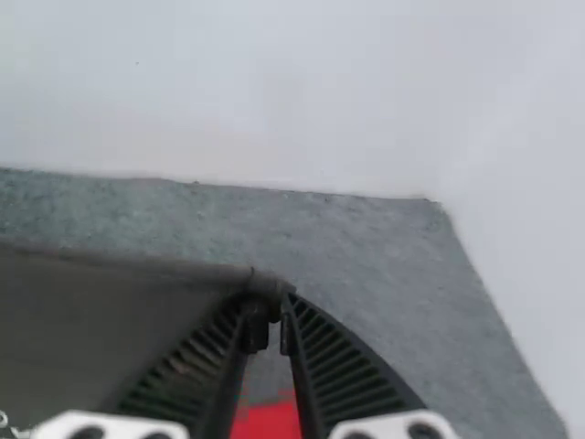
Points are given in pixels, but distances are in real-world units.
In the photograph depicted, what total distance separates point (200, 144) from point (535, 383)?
17.84 inches

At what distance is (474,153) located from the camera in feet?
1.766

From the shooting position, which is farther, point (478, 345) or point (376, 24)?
point (478, 345)

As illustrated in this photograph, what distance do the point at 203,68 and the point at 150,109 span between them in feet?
0.237

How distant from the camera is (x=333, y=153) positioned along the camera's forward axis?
510 millimetres

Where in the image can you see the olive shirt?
(91, 320)

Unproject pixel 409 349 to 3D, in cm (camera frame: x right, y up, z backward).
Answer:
(11.1, -13.3, -42.3)

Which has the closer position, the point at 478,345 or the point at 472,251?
the point at 478,345

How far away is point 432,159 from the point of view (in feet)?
1.805

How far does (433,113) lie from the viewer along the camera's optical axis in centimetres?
48.3

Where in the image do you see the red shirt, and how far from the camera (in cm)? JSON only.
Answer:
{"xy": [265, 417], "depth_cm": 33.0}

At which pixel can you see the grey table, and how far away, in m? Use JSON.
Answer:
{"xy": [366, 247], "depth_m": 0.492}

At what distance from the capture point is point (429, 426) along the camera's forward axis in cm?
7.5

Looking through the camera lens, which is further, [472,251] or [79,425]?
[472,251]

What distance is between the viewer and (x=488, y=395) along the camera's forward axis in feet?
1.378

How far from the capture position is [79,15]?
33.4cm

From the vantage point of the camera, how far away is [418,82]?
17.48 inches

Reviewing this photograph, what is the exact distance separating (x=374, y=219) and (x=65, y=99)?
1.191 feet

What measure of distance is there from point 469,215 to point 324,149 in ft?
0.732

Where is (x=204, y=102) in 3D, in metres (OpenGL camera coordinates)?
(-0.099, 0.119, -0.419)
